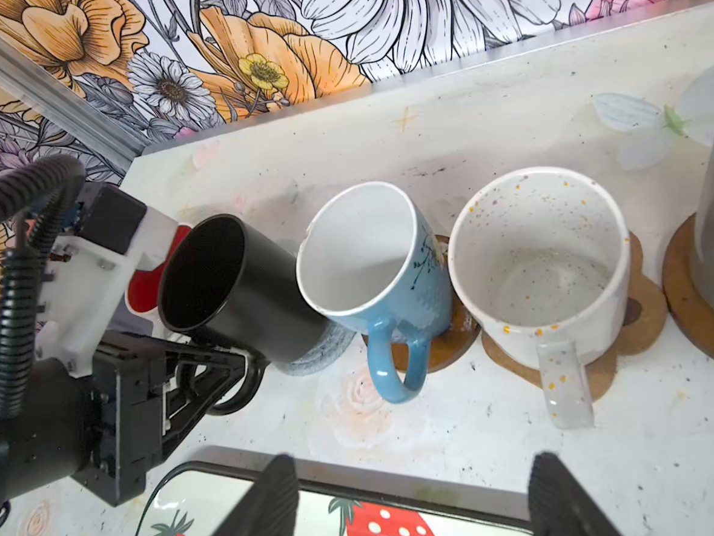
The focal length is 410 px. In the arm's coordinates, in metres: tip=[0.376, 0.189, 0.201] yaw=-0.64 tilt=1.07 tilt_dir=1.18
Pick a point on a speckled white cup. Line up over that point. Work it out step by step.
Speckled white cup: pixel (541, 262)
Going straight down, the gripper lands at: (542, 494)
Gap right in the picture ≈ 0.025 m
Gap up in the picture ≈ 0.134 m
Picture right, in the arm's axes = (cos(yaw), sin(yaw)) = (cos(-0.64), sin(-0.64)) = (0.802, -0.597)
Picture up, in the arm's axes = (-sin(yaw), cos(yaw)) = (0.597, 0.802)
Move = gap right · picture right + gap up · picture up = 0.025 · (0.802, -0.597) + 0.134 · (0.597, 0.802) = (0.100, 0.093) m
New position = tip + move = (0.376, 0.189) + (0.100, 0.093) = (0.476, 0.282) m
Length of the move = √(0.100² + 0.093²) = 0.137 m
Already lined up (within 0.02 m)? 0.137 ≥ 0.02, so no
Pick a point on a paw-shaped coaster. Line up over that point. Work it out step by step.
Paw-shaped coaster: pixel (645, 311)
Going straight down, the gripper lands at: (542, 494)
Gap right in the picture ≈ 0.082 m
Gap up in the picture ≈ 0.093 m
Picture right, in the arm's axes = (cos(yaw), sin(yaw)) = (cos(-0.64), sin(-0.64)) = (0.802, -0.597)
Picture up, in the arm's axes = (-sin(yaw), cos(yaw)) = (0.597, 0.802)
Move = gap right · picture right + gap up · picture up = 0.082 · (0.802, -0.597) + 0.093 · (0.597, 0.802) = (0.121, 0.026) m
New position = tip + move = (0.376, 0.189) + (0.121, 0.026) = (0.497, 0.215) m
Length of the move = √(0.121² + 0.026²) = 0.124 m
Already lined up (within 0.02 m)? 0.124 ≥ 0.02, so no
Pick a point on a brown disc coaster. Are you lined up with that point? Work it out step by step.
Brown disc coaster: pixel (450, 353)
Going straight down, the gripper lands at: (542, 494)
Gap right in the picture ≈ -0.051 m
Gap up in the picture ≈ 0.085 m
Picture right, in the arm's axes = (cos(yaw), sin(yaw)) = (cos(-0.64), sin(-0.64)) = (0.802, -0.597)
Picture up, in the arm's axes = (-sin(yaw), cos(yaw)) = (0.597, 0.802)
Move = gap right · picture right + gap up · picture up = -0.051 · (0.802, -0.597) + 0.085 · (0.597, 0.802) = (0.010, 0.099) m
New position = tip + move = (0.376, 0.189) + (0.010, 0.099) = (0.386, 0.288) m
Length of the move = √(0.010² + 0.099²) = 0.100 m
Lined up (within 0.02 m)? 0.100 ≥ 0.02, so no
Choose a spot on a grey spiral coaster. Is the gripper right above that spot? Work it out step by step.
Grey spiral coaster: pixel (324, 356)
Going straight down, the gripper lands at: (542, 494)
Gap right in the picture ≈ -0.163 m
Gap up in the picture ≈ 0.099 m
Picture right, in the arm's axes = (cos(yaw), sin(yaw)) = (cos(-0.64), sin(-0.64)) = (0.802, -0.597)
Picture up, in the arm's axes = (-sin(yaw), cos(yaw)) = (0.597, 0.802)
Move = gap right · picture right + gap up · picture up = -0.163 · (0.802, -0.597) + 0.099 · (0.597, 0.802) = (-0.072, 0.177) m
New position = tip + move = (0.376, 0.189) + (-0.072, 0.177) = (0.304, 0.366) m
Length of the move = √((-0.072)² + 0.177²) = 0.191 m
Lined up (within 0.02 m)? 0.191 ≥ 0.02, so no
